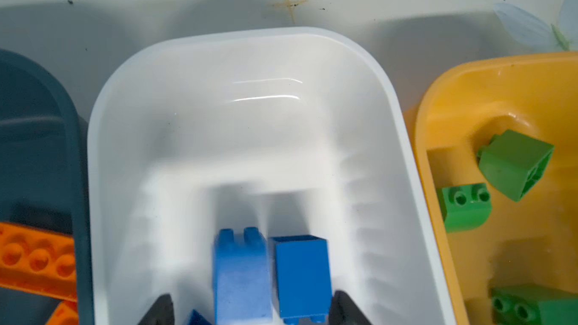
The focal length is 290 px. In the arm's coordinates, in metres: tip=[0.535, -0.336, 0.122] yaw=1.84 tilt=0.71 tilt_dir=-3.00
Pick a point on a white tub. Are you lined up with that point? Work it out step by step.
White tub: pixel (100, 135)
Spot straight below the gripper: (235, 263)
Offset right in the picture: about -0.068 m
Offset up in the picture: about 0.060 m
Picture right, in the arm's axes = (cos(yaw), sin(yaw)) = (cos(1.84), sin(1.84)) = (-0.266, 0.964)
Picture up, in the arm's axes = (-sin(yaw), cos(yaw)) = (-0.964, -0.266)
Move = offset right * picture right + offset up * picture up = -0.068 * (-0.266, 0.964) + 0.060 * (-0.964, -0.266) = (-0.040, -0.082) m
Goal = tip + move = (0.535, -0.336) + (-0.040, -0.082) = (0.495, -0.418) m
Distance to move = sqrt((-0.040)^2 + (-0.082)^2) = 0.091 m
Lined up (within 0.02 m)? 0.091 >= 0.02, so no
